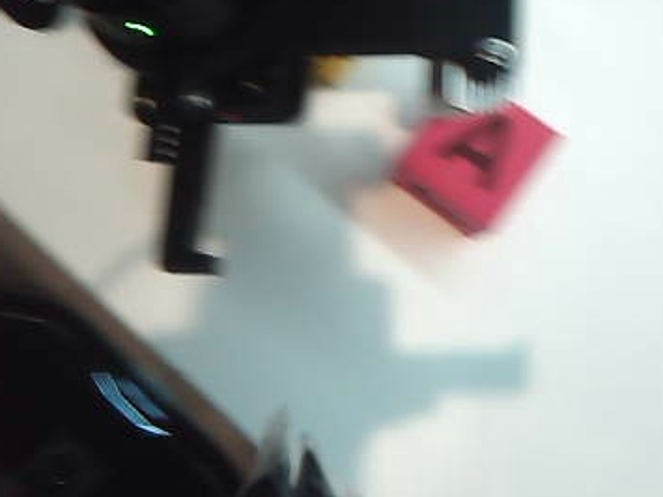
> Please say distance from gripper finger tip until the red block at [467, 163]. No need to be exact. Say it as you would aloud.
Two hundred sixty-one millimetres.
